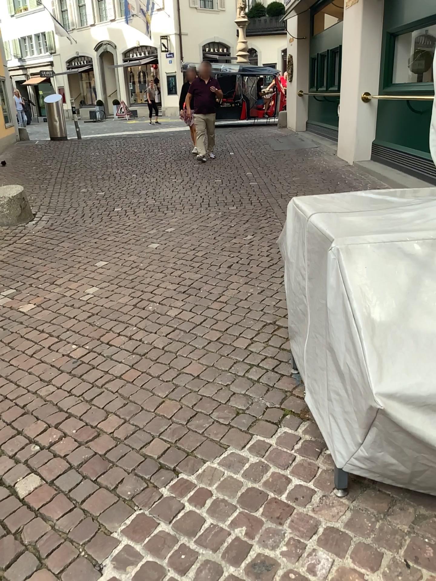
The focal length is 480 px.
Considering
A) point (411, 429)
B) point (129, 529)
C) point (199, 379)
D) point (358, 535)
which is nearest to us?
point (411, 429)

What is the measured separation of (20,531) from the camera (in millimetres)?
1756

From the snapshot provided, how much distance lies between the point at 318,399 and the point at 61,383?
4.74ft

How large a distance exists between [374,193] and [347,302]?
54 cm

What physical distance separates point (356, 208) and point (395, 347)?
56 cm

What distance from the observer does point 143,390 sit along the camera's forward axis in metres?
2.46

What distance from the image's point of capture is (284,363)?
2.53 m

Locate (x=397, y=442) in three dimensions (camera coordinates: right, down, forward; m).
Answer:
(0.54, 0.47, 1.44)

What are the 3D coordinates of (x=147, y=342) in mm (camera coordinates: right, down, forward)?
(-417, 352, 2900)

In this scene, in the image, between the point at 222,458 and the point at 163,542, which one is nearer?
the point at 163,542

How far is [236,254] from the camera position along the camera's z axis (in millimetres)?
4090

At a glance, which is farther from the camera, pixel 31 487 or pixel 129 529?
pixel 31 487

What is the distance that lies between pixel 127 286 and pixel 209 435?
1870 mm

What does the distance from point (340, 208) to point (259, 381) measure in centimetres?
106

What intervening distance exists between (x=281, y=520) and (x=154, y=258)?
112 inches

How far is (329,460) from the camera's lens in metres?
1.86

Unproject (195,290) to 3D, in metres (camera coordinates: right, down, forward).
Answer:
(-0.16, 0.05, 3.50)

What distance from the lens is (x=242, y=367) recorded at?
8.32 ft

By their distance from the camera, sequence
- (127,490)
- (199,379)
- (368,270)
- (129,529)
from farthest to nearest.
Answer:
(199,379), (127,490), (129,529), (368,270)

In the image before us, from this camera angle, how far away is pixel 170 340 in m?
2.89

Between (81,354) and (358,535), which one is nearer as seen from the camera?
(358,535)

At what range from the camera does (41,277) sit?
13.7 feet

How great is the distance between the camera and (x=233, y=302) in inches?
129
